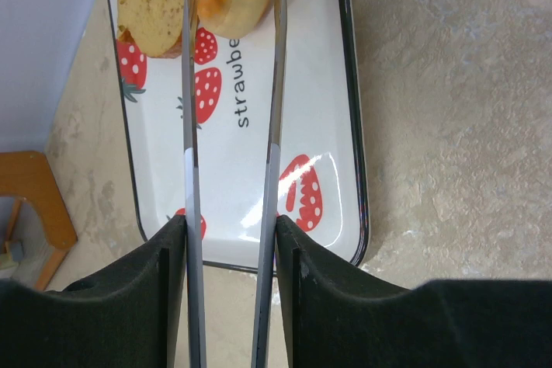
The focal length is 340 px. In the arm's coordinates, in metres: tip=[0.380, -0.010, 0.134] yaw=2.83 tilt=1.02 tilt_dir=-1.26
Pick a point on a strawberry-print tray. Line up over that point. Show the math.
Strawberry-print tray: at (324, 179)
Where the gripper would land: (345, 193)
Error right in the image ≈ -0.017 m
Error up in the image ≈ 0.008 m
Image right, in the arm's axes = (cos(yaw), sin(yaw)) = (cos(2.83), sin(2.83)) = (-0.952, 0.307)
Image up, in the arm's axes = (-sin(yaw), cos(yaw)) = (-0.307, -0.952)
Move = error right · image right + error up · image up = -0.017 · (-0.952, 0.307) + 0.008 · (-0.307, -0.952) = (0.014, -0.013) m
Goal = tip + move = (0.380, -0.010) + (0.014, -0.013) = (0.394, -0.023) m
Length of the move = √(0.014² + (-0.013)²) = 0.019 m
Lined up to begin with (within 0.02 m)? 0.019 < 0.02, so yes
